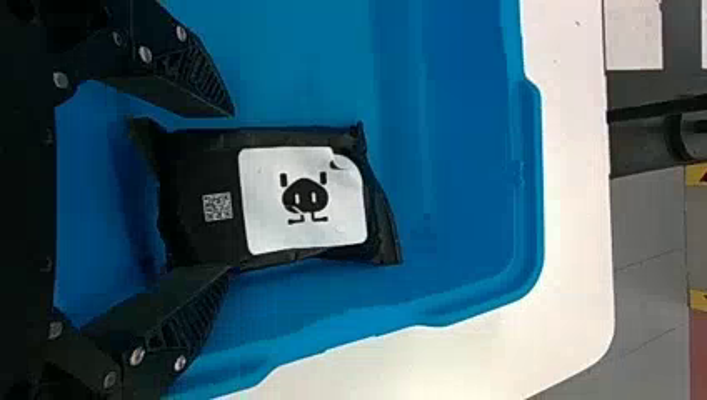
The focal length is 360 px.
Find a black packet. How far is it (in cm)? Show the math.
Pixel: (190, 154)
Edge pixels: (159, 194), (385, 199)
Apparent size = sqrt((385 - 159)^2 + (199 - 194)^2) = 226 px
Real size: about 12.0 cm
Distance from the camera = focal length * real size / apparent size = 360 * 12.0 / 226 = 19.1 cm
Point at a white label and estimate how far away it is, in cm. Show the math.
Pixel: (300, 180)
Edge pixels: (242, 202), (362, 191)
Apparent size = sqrt((362 - 242)^2 + (202 - 191)^2) = 121 px
Real size: about 6.4 cm
Distance from the camera = focal length * real size / apparent size = 360 * 6.4 / 121 = 19.0 cm
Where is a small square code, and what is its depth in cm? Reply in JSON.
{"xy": [217, 202], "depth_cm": 18.2}
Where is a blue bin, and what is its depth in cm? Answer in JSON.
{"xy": [406, 65], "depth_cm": 24.5}
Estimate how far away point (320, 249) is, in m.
0.200
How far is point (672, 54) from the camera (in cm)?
163.9
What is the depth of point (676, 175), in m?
1.699
